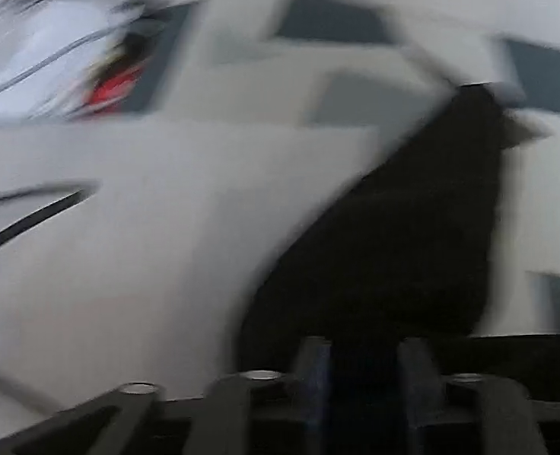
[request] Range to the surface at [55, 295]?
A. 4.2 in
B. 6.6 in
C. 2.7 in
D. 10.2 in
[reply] D
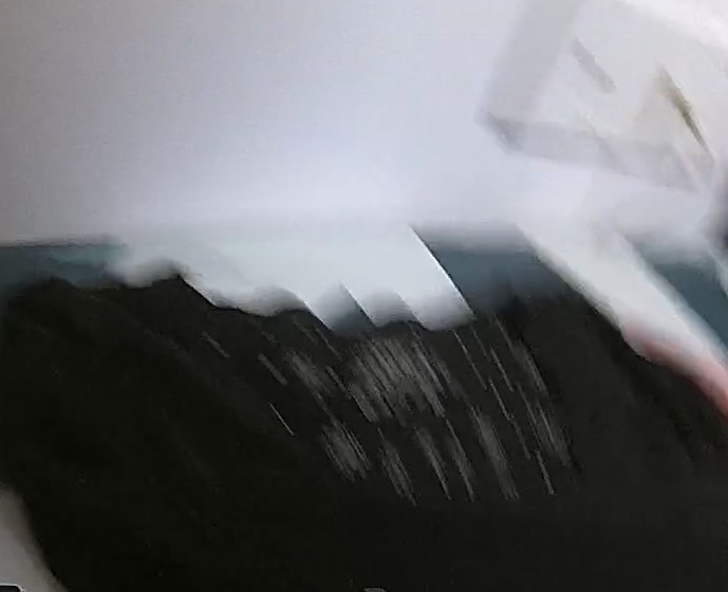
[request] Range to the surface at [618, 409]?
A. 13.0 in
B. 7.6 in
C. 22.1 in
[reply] A
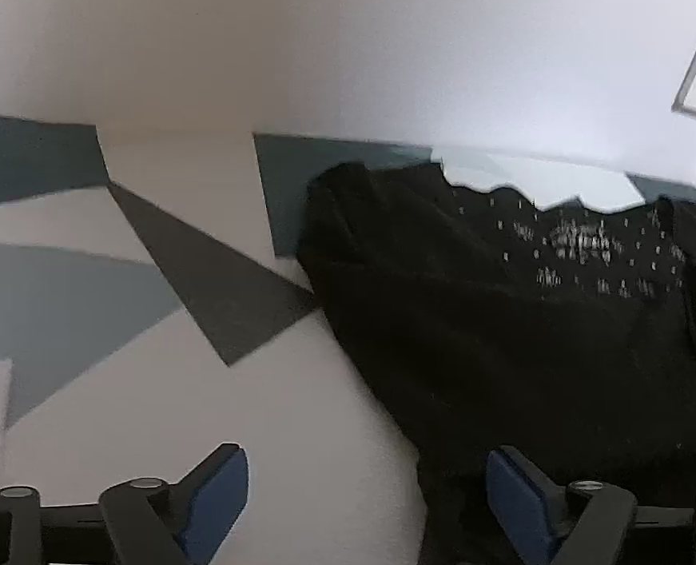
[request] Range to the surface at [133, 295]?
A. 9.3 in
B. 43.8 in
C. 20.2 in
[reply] A
